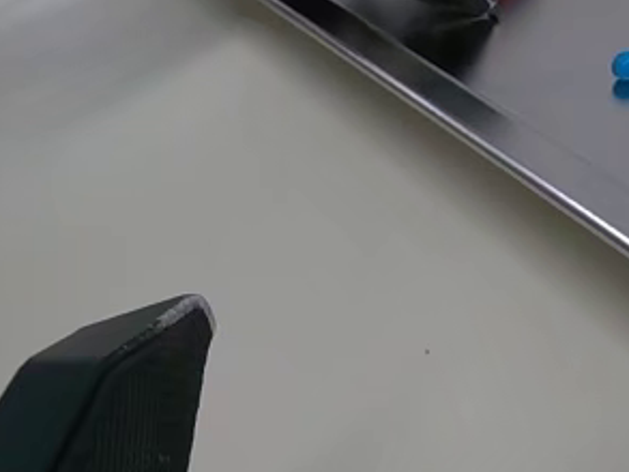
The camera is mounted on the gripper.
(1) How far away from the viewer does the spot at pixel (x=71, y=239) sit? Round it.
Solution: 24 cm.
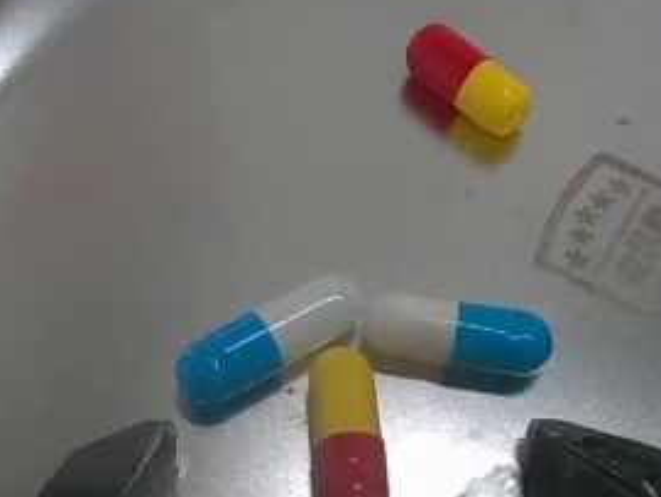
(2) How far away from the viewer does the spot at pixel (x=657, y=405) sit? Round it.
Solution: 11 cm.
